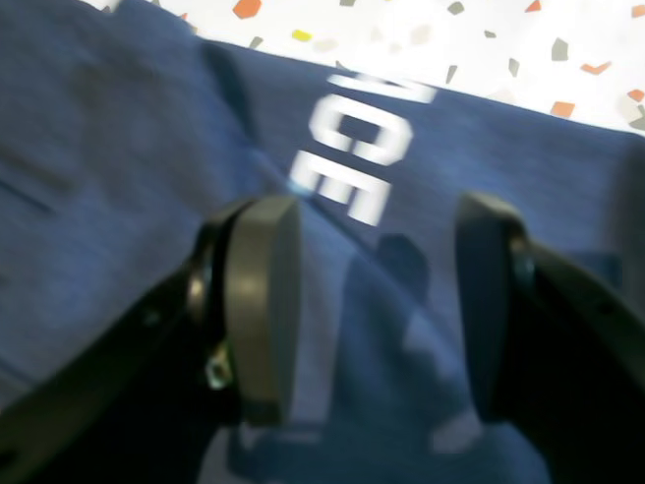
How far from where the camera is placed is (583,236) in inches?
7.10

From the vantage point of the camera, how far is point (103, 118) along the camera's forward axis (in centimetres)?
22.5

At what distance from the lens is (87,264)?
0.209m

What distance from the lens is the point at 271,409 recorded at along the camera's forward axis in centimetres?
9.3

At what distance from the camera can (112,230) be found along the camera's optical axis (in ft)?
0.692

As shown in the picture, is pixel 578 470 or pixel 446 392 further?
pixel 446 392

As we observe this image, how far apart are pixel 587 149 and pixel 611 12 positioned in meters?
0.087

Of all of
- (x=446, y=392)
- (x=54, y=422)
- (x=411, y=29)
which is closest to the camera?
(x=54, y=422)

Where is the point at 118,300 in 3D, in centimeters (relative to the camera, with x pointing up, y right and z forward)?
(-2.1, -7.4, 20.4)

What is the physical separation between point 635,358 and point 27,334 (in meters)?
0.203

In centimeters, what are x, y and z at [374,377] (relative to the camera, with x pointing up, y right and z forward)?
(-4.5, 1.8, 17.8)

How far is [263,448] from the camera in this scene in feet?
0.593

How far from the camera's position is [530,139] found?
0.635 ft

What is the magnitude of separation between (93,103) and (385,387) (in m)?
0.162

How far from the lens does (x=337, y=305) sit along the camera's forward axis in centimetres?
18.6

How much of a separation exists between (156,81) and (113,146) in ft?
0.102

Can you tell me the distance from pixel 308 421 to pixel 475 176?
104 millimetres

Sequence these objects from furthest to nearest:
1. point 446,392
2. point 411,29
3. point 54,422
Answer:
1. point 411,29
2. point 446,392
3. point 54,422

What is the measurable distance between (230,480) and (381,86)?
0.164m

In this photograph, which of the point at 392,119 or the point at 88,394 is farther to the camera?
the point at 392,119

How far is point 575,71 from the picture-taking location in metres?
0.225

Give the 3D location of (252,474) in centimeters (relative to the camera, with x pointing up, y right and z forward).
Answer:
(-7.6, -2.2, 18.0)

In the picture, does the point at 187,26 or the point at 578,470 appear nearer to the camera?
the point at 578,470
